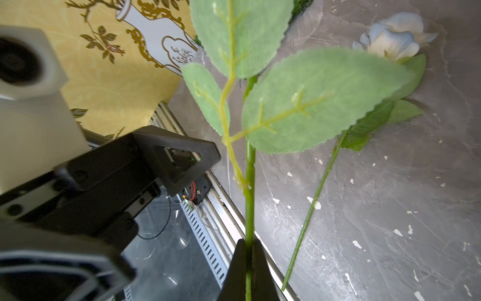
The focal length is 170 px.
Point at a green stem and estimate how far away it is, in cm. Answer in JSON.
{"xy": [306, 222], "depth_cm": 28.5}
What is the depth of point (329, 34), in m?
0.329
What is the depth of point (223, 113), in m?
0.073
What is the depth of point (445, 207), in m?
0.209
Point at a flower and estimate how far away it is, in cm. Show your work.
Position in the image: (396, 38)
Opposite edges: (379, 21), (408, 56)
Apparent size = sqrt((408 - 379)**2 + (56 - 21)**2) = 45 px
Physical size ~ 6.0 cm
Distance from the camera = focal length * physical size / apparent size = 170 * 6.0 / 45 = 22.7 cm
